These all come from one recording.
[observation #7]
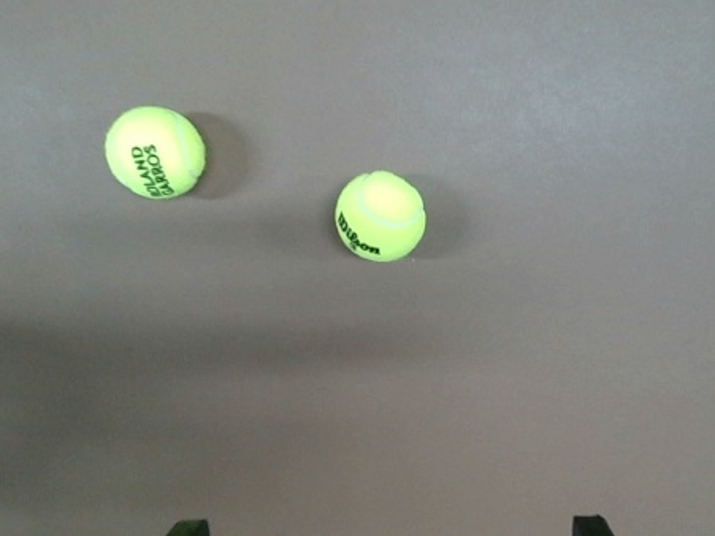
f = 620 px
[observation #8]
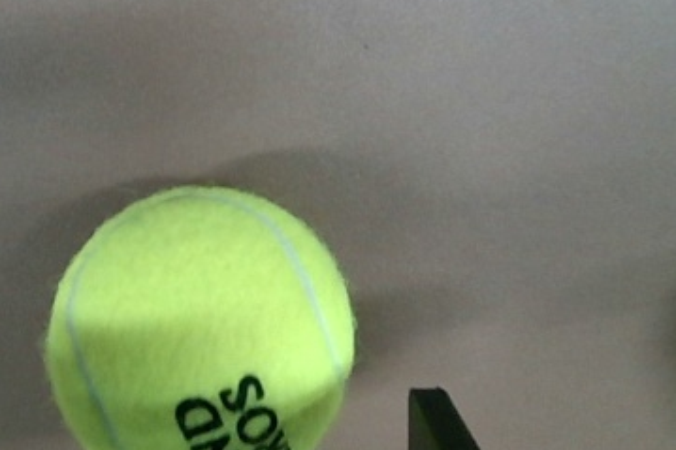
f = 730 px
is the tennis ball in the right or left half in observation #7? left
